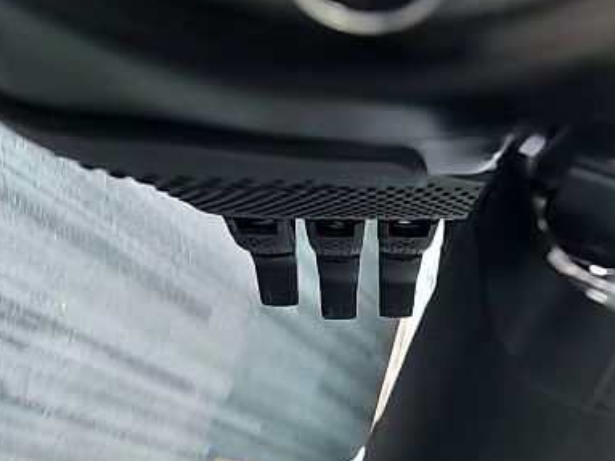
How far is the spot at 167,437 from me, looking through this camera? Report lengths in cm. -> 79.1 cm
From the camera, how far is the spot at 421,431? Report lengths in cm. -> 6.9 cm
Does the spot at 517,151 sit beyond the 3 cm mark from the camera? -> yes
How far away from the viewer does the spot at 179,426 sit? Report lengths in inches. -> 31.6 in
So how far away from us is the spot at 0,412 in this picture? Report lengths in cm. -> 64.9 cm
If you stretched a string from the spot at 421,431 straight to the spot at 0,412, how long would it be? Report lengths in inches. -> 29.1 in
